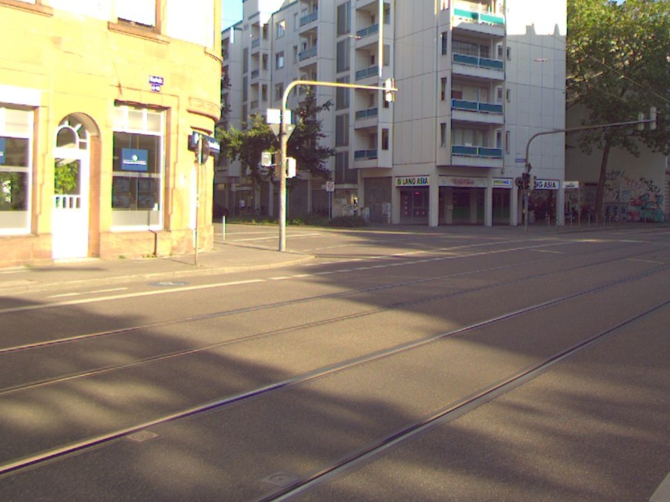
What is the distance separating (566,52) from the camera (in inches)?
2066

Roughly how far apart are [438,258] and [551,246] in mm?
5752

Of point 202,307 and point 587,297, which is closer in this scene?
point 202,307

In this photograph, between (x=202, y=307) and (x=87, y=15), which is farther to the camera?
(x=87, y=15)

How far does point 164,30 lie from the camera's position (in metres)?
16.7

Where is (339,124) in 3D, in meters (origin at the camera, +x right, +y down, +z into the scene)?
(0.37, -9.33, 53.17)

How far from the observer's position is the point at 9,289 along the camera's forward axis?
436 inches

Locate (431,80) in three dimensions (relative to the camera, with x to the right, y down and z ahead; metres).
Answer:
(6.16, -10.40, 43.47)

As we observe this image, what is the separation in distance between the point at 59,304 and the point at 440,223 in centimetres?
3276

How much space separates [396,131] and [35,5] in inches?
1354

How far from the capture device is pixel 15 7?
13.8 meters

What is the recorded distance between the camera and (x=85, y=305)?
9514mm

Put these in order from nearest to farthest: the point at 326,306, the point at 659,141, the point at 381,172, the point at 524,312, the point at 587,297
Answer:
the point at 524,312, the point at 326,306, the point at 587,297, the point at 381,172, the point at 659,141

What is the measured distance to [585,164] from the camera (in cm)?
6299

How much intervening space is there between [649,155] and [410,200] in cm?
2524

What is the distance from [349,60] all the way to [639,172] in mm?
28743

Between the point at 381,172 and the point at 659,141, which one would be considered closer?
the point at 381,172

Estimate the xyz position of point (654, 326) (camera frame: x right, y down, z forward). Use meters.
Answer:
(3.73, 0.84, 8.08)

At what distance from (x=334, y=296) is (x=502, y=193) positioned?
45.0 m

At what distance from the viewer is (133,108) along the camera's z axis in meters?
17.1

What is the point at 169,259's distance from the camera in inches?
587

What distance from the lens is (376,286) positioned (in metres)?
11.5

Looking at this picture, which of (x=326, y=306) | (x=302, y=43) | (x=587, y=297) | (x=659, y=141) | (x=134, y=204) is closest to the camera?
(x=326, y=306)
